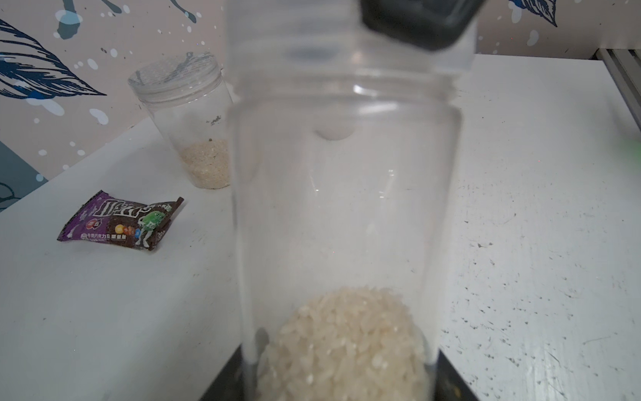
real distance the spot at pixel <478, 208> to the spot at pixel <222, 182> = 11.2 inches
straight-line distance the spot at pixel <63, 32> to the spot at pixel <33, 143> = 6.3 inches
range the spot at pixel <81, 353> to the spot at pixel <397, 369> = 10.5 inches
the spot at pixel <81, 353> depth value = 8.6 inches
